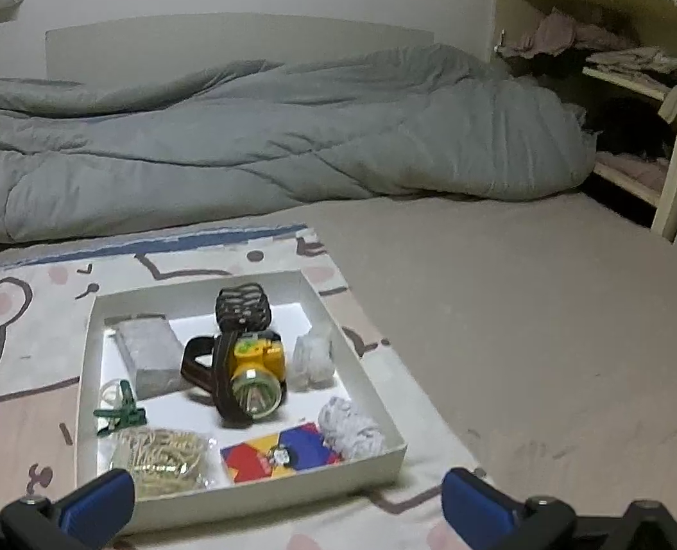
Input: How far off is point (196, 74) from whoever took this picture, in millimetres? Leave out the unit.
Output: 1101
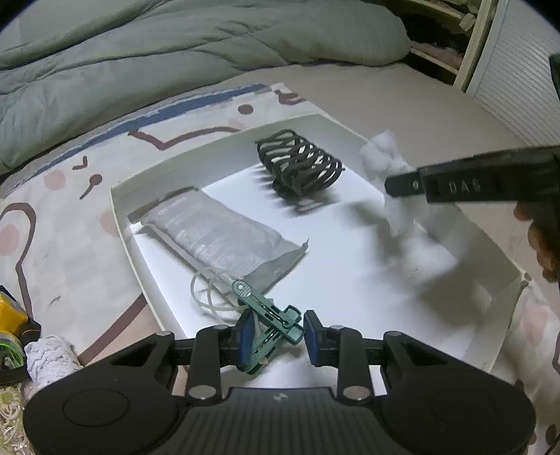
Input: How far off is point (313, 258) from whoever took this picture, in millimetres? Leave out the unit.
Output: 229
